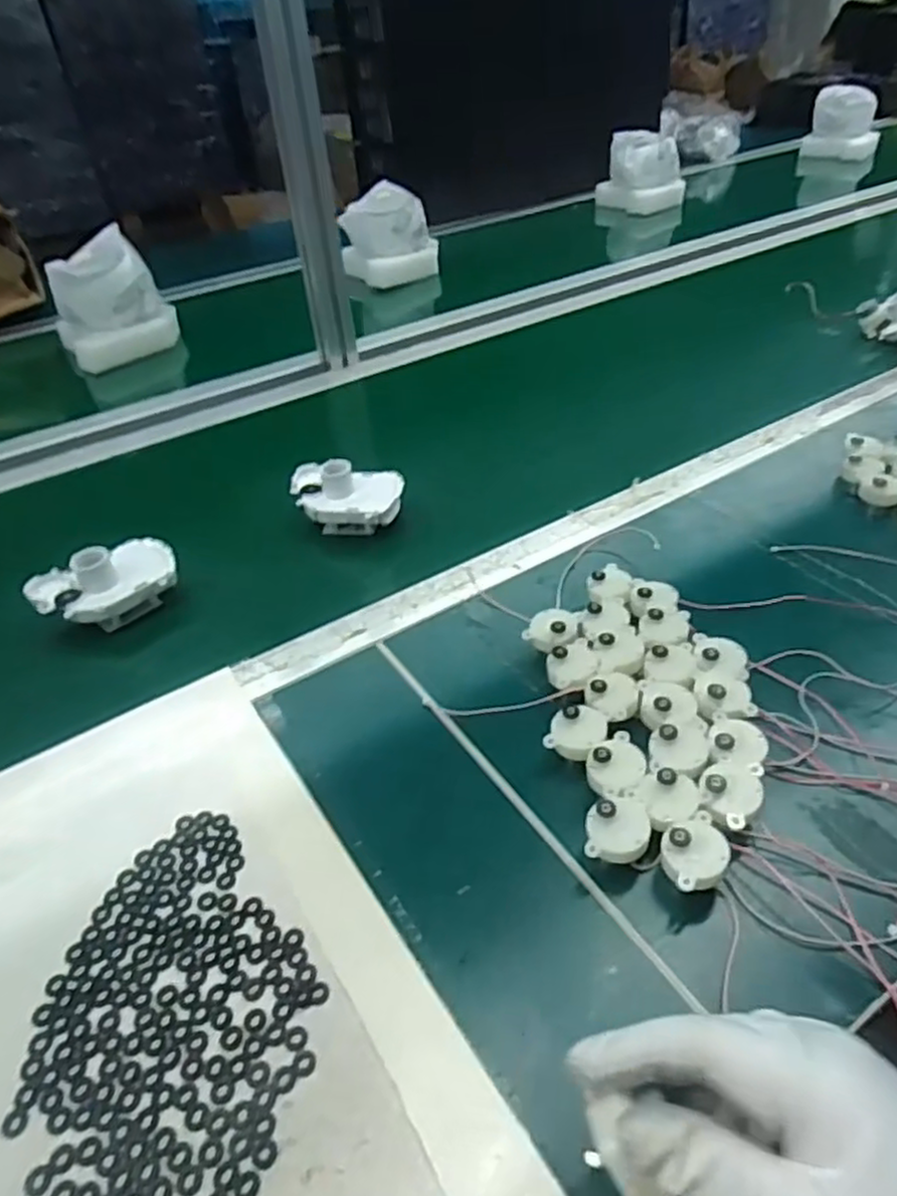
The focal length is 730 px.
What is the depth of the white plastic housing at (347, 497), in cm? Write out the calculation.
Endpoints: (289, 493), (403, 493)
Physical size ≈ 10.4 cm
Size in the image = 403 - 289 = 114 px
Depth = focal length * physical size / size in the image = 730 * 10.4 / 114 = 66.6 cm
